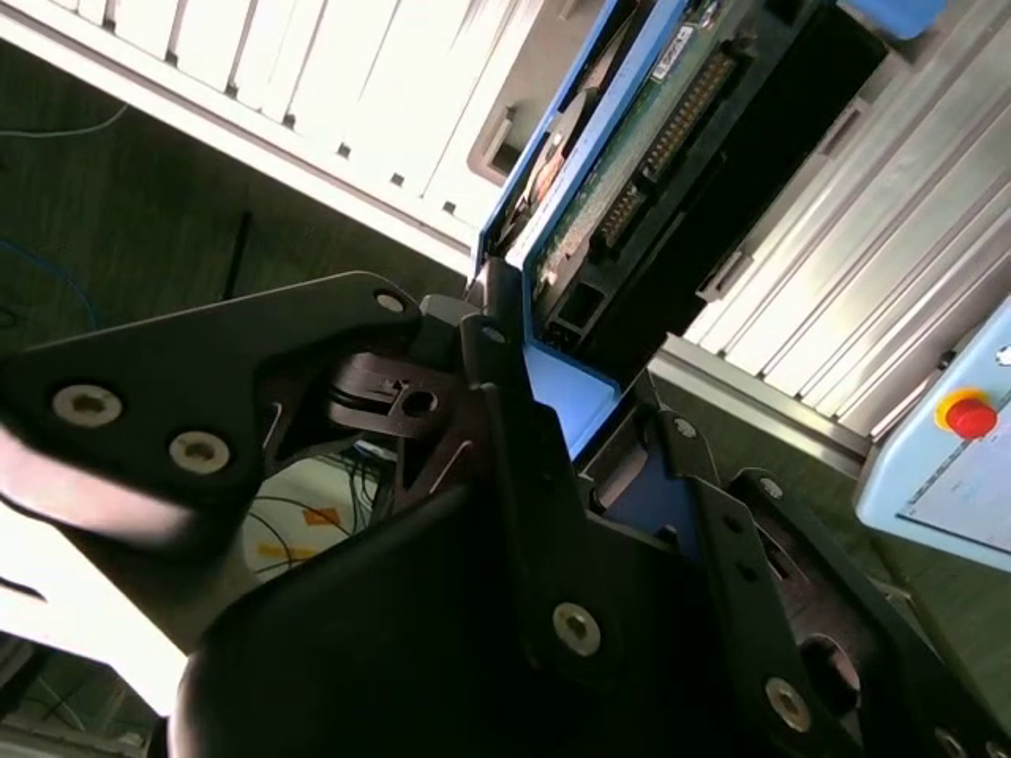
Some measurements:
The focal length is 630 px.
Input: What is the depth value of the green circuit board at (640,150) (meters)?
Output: approximately 0.122 m
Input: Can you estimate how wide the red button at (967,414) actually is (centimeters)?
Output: approximately 3.0 cm
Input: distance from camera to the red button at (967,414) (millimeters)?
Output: approximately 442 mm
